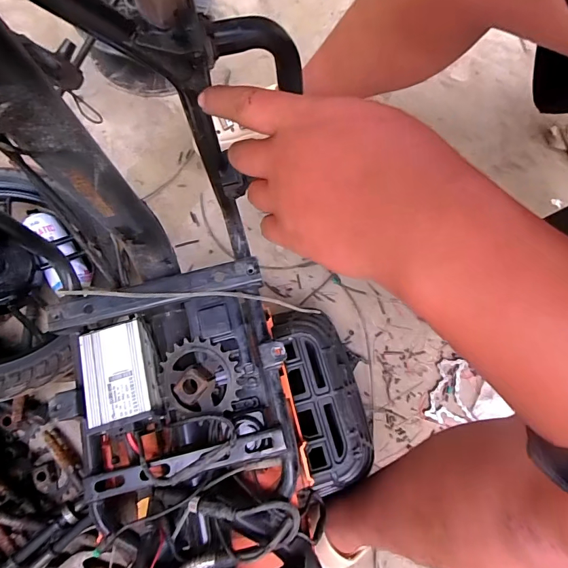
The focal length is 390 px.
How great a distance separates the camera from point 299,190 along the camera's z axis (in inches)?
7.56

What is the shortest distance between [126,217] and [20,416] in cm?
47.3

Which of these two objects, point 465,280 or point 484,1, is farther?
point 484,1

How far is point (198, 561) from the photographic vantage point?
0.357m

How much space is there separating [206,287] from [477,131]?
681mm

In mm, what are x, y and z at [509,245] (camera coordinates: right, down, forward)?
(82, -14, 143)

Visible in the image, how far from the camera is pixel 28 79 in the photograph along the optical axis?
0.212 metres

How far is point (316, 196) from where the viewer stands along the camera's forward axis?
186mm

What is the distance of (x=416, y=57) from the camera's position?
1.444 ft

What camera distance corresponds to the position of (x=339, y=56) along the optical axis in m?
0.509

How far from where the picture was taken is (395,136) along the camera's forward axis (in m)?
0.171

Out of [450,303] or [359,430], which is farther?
[359,430]

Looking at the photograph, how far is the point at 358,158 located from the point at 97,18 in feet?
0.504

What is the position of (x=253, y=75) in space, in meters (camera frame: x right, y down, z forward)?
(-0.066, -0.445, 0.835)

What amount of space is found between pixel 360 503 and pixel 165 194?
609 mm

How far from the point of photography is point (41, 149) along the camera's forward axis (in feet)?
0.805

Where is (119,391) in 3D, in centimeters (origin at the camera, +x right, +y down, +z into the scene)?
(-16.6, 10.9, 39.6)

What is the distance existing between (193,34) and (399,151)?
140 mm

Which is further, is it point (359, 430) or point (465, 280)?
point (359, 430)

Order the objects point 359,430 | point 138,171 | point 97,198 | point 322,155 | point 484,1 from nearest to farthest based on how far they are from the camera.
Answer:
point 322,155 → point 97,198 → point 484,1 → point 359,430 → point 138,171

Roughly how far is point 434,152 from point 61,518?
2.299 feet

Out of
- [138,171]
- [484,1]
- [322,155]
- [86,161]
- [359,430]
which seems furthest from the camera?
[138,171]

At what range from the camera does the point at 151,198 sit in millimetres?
748
